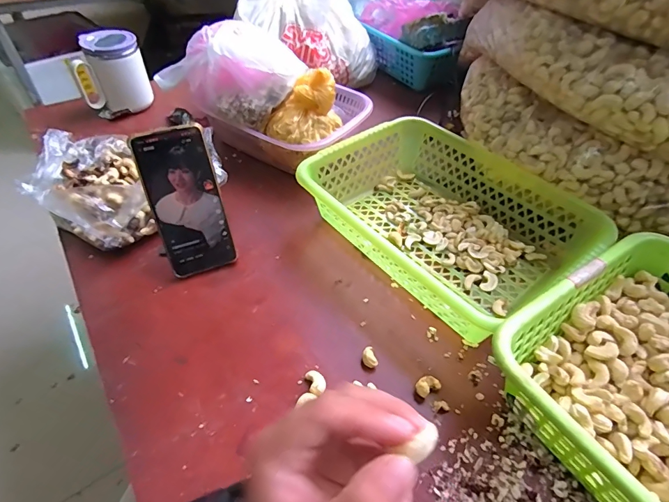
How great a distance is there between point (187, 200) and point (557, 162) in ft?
1.481

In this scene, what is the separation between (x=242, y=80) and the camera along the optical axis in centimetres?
57.1

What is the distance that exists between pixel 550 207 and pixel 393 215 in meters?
0.197

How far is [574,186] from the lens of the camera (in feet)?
1.566

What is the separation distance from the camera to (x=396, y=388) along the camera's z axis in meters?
0.389

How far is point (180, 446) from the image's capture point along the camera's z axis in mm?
345

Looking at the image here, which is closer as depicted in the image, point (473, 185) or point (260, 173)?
point (473, 185)

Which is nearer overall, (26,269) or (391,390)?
(391,390)

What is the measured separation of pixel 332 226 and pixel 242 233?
0.123m

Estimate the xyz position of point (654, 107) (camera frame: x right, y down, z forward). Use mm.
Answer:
(331, -148, 406)

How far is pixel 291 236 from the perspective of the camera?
0.535 m

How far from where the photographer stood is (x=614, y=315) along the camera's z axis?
0.387 m

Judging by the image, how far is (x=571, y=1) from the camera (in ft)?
1.452

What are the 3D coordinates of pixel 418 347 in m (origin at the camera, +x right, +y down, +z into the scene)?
(0.090, 0.103, 0.418)

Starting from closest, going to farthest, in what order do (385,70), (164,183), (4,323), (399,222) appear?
1. (164,183)
2. (399,222)
3. (385,70)
4. (4,323)

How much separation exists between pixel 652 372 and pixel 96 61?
2.932ft

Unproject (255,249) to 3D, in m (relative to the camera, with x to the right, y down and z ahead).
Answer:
(-0.103, -0.002, 0.512)

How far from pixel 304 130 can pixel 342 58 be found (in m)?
0.281

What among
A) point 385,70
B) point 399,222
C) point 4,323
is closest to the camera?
point 399,222

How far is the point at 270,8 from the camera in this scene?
746 mm

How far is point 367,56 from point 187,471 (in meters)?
0.782

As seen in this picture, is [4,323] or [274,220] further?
[4,323]

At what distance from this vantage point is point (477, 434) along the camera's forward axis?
1.176 ft
